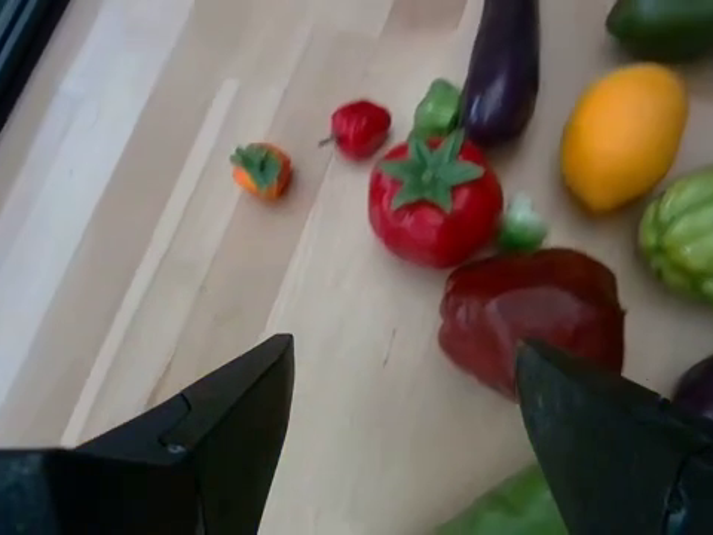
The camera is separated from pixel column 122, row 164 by 33.0cm.
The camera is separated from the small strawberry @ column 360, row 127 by 28.4cm.
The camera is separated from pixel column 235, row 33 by 34.1cm.
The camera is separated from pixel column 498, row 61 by 26.0cm.
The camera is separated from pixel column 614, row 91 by 24.0cm.
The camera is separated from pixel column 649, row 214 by 24.0cm.
